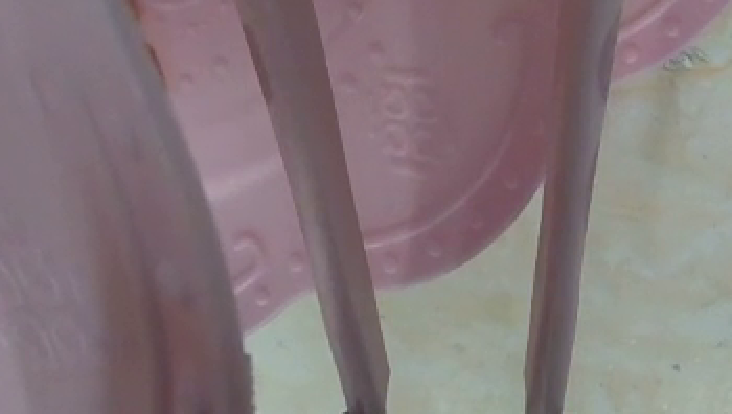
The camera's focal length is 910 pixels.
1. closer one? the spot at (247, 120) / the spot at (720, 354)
spot at (247, 120)
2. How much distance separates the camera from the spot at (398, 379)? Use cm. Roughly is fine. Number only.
33
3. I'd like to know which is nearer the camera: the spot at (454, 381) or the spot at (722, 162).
spot at (722, 162)
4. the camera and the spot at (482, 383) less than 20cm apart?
no
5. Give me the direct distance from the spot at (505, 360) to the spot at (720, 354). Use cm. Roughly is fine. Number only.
7
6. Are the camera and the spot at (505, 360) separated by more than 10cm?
yes
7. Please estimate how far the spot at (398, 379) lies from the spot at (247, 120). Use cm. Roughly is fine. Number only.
19
